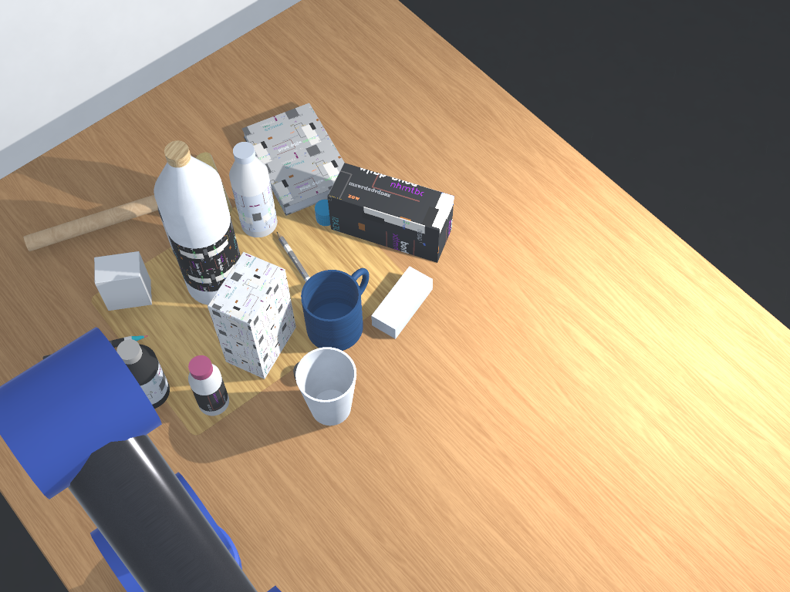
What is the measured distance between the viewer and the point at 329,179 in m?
1.610

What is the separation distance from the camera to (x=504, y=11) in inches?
113.72

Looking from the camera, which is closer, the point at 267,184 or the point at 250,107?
the point at 267,184

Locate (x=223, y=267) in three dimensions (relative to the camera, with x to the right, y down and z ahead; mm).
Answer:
(-241, -39, 1450)

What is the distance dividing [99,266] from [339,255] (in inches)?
13.81

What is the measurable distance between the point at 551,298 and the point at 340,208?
338 mm

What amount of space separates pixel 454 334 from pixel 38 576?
1.138 m

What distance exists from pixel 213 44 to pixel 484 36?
113.6 cm

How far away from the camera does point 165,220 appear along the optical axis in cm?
135.5

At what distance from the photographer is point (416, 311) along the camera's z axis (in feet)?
4.972

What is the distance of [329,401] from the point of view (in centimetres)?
133.0

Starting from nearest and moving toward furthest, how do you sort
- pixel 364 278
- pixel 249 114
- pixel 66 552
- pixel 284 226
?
pixel 66 552
pixel 364 278
pixel 284 226
pixel 249 114

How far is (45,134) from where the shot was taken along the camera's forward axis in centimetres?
177.1

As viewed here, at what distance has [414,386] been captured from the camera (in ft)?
4.774

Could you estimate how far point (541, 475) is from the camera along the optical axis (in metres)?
1.388

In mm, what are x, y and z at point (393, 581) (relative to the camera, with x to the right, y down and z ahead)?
(-2, 364, 1318)

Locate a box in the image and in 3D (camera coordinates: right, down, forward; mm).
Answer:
[390, 212], at (-6, -121, 1497)

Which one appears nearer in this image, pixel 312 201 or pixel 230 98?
pixel 312 201
